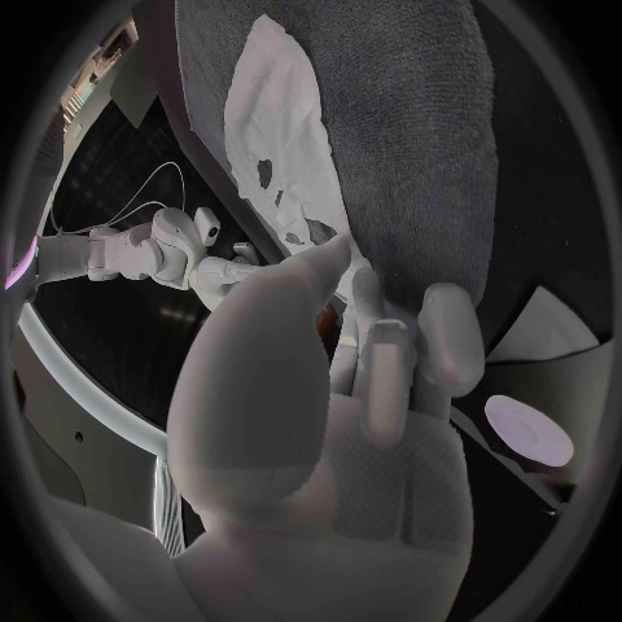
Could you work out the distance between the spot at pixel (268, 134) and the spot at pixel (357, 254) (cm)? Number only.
9.9
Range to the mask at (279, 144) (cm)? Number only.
9.8
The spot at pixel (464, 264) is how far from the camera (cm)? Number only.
6.1
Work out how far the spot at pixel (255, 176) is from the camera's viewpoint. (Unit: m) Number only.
0.161
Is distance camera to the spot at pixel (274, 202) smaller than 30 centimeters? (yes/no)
yes
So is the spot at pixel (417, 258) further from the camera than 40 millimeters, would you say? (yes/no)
yes
